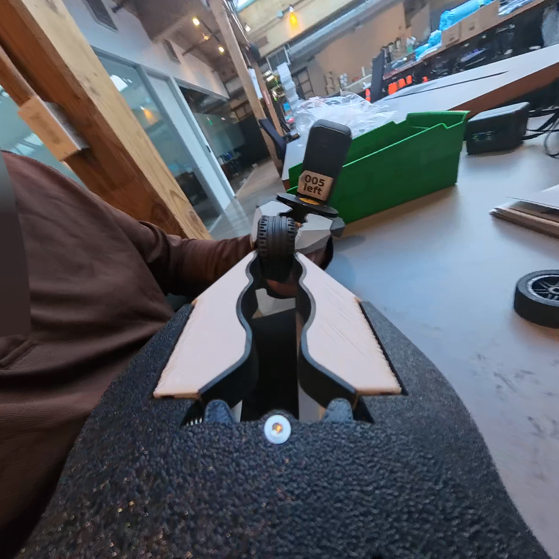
From point (489, 151) to the tan tag @ (314, 185) it is 39.7 centimeters.
The camera is separated from point (307, 369) by 7.2 centimeters.
In camera coordinates, the tan tag @ (314, 185) has a depth of 28.3 centimeters.
As for point (370, 533) and point (366, 329), the farther away is point (366, 329).
The image puts point (385, 33) at a depth of 467.7 centimeters.
